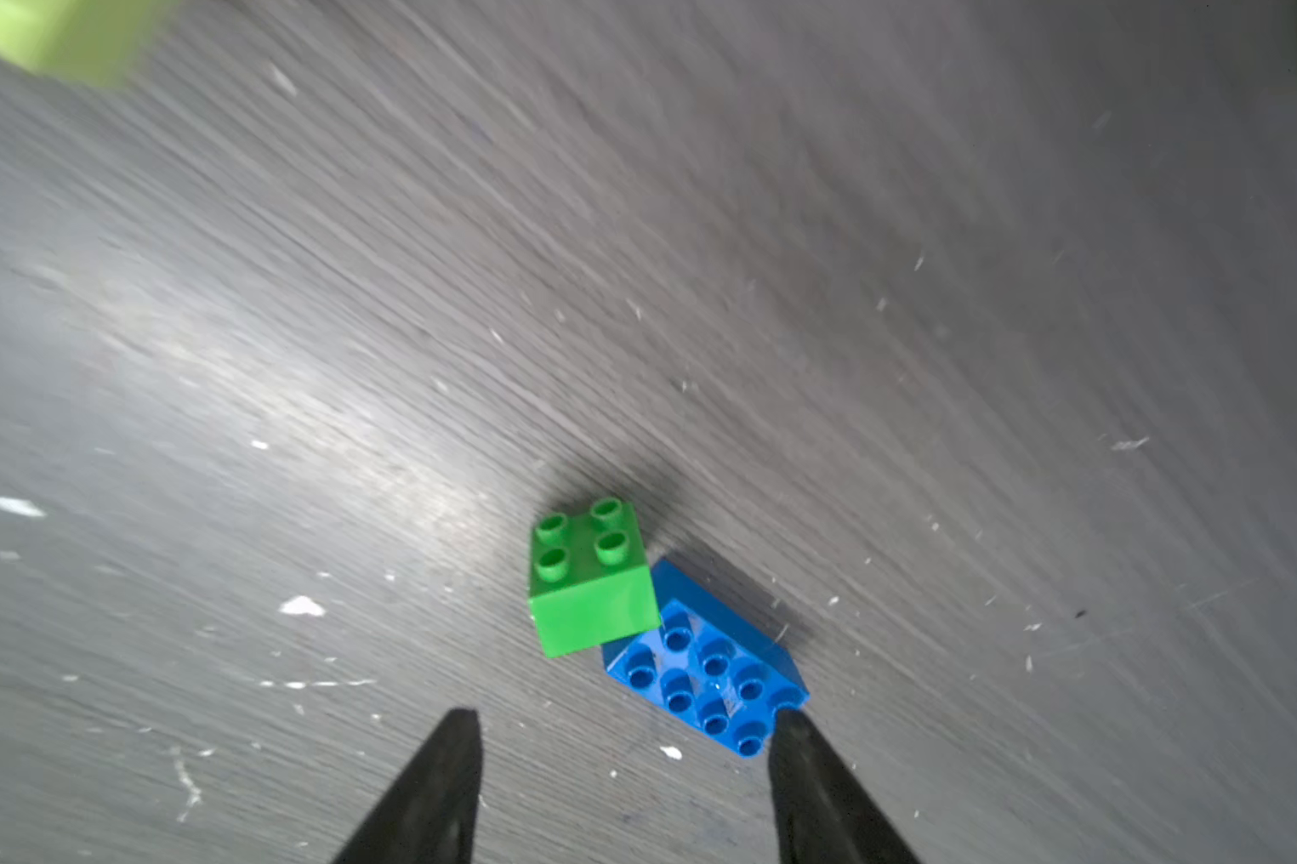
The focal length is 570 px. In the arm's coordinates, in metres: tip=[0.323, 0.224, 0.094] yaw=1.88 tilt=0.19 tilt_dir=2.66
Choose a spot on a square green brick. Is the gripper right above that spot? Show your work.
Square green brick: at (592, 576)
Spot straight below the gripper: (619, 546)
Gap right in the picture ≈ -0.008 m
Gap up in the picture ≈ -0.004 m
Picture right, in the arm's axes = (cos(yaw), sin(yaw)) = (cos(1.88), sin(1.88)) = (-0.304, 0.953)
Picture up, in the arm's axes = (-sin(yaw), cos(yaw)) = (-0.953, -0.304)
Move = gap right × picture right + gap up × picture up = -0.008 × (-0.304, 0.953) + (-0.004) × (-0.953, -0.304) = (0.006, -0.006) m
New position = tip + move = (0.323, 0.224) + (0.006, -0.006) = (0.329, 0.218) m
Length of the move = √(0.006² + (-0.006)²) = 0.008 m
Lined up (within 0.02 m)? 0.008 < 0.02, so yes
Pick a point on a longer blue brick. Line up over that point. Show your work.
Longer blue brick: at (706, 673)
Spot straight below the gripper: (619, 546)
Gap right in the picture ≈ 0.026 m
Gap up in the picture ≈ -0.045 m
Picture right, in the arm's axes = (cos(yaw), sin(yaw)) = (cos(1.88), sin(1.88)) = (-0.304, 0.953)
Picture up, in the arm's axes = (-sin(yaw), cos(yaw)) = (-0.953, -0.304)
Move = gap right × picture right + gap up × picture up = 0.026 × (-0.304, 0.953) + (-0.045) × (-0.953, -0.304) = (0.035, 0.038) m
New position = tip + move = (0.323, 0.224) + (0.035, 0.038) = (0.358, 0.262) m
Length of the move = √(0.035² + 0.038²) = 0.052 m
Lined up before moving (within 0.02 m)? 0.052 ≥ 0.02, so no
